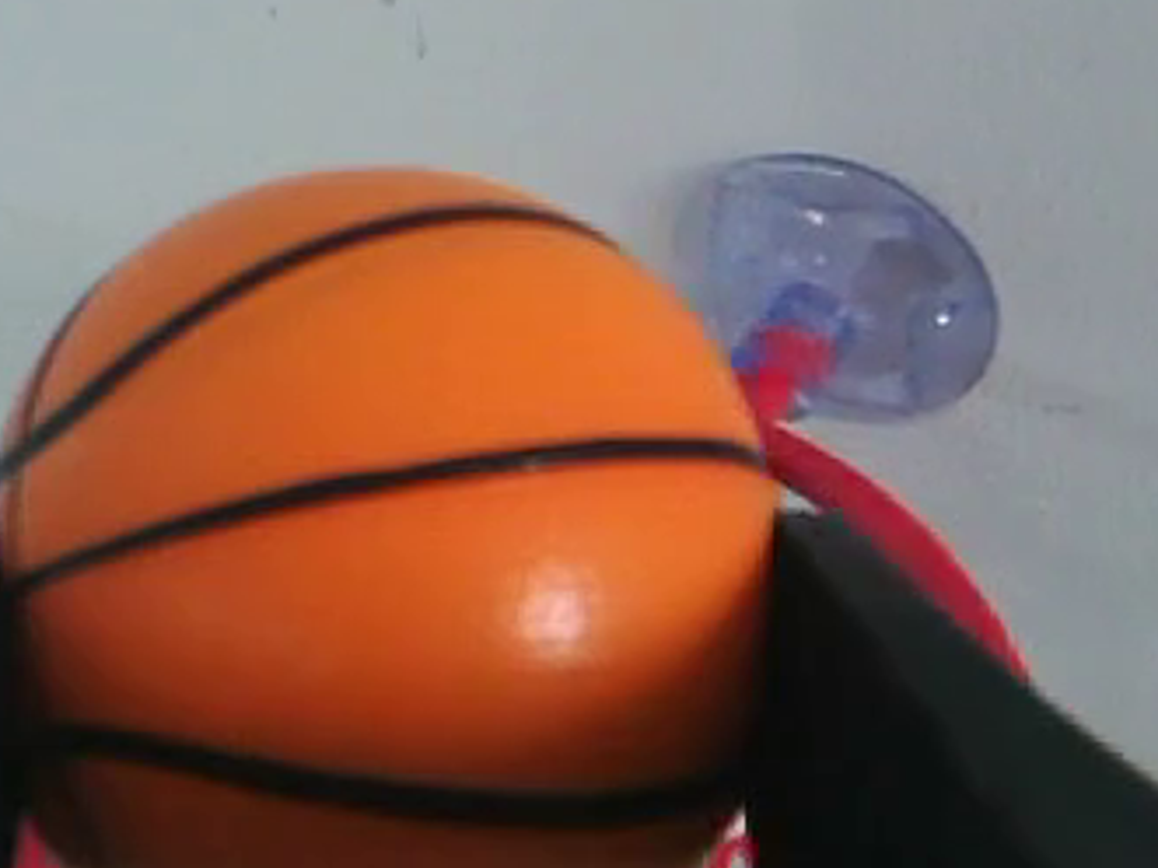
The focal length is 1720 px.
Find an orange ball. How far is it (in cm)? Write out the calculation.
Position in the image: (383, 509)
Opposite edges: (10, 571), (759, 635)
Size in the image = √((759 − 10)² + (635 − 571)²) = 752 px
Actual size ≈ 4.7 cm
Depth = focal length × actual size / size in the image = 1720 × 4.7 / 752 = 10.8 cm
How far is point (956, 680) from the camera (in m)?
0.09
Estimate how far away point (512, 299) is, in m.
0.11
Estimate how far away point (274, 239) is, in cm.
11.3
